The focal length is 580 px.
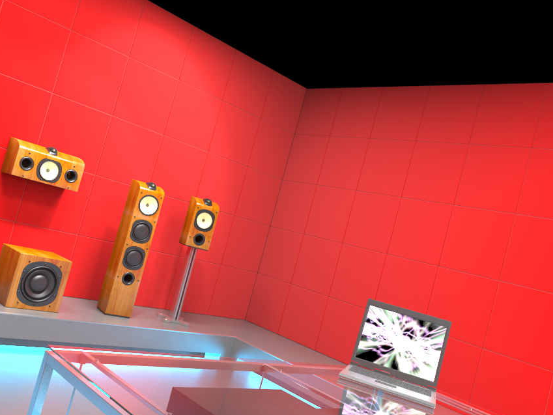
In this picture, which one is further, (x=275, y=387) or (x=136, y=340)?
(x=136, y=340)

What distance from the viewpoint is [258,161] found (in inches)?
228

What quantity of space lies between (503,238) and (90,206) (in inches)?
126

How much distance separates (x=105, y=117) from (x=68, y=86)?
38 cm

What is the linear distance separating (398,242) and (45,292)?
109 inches

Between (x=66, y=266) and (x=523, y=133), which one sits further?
(x=523, y=133)

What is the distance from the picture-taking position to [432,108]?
492 centimetres

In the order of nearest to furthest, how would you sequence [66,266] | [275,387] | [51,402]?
[275,387] < [51,402] < [66,266]

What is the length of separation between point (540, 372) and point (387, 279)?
138cm

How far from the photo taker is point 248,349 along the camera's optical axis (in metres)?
4.67

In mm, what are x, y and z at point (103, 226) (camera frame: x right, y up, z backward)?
(-1422, -156, -4750)

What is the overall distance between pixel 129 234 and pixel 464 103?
2861mm

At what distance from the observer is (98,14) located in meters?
4.48

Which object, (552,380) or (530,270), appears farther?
(530,270)

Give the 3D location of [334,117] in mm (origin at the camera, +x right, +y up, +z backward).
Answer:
(572, 887, -5712)

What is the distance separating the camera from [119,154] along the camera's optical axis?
4.76 metres

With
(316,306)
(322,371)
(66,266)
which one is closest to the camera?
(322,371)

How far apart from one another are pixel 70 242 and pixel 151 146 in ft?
3.43

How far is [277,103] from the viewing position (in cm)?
584

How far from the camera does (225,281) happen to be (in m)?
5.70

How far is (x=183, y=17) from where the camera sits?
5001mm

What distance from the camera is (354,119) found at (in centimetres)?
552

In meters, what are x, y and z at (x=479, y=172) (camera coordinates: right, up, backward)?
(1.57, 0.27, -4.48)
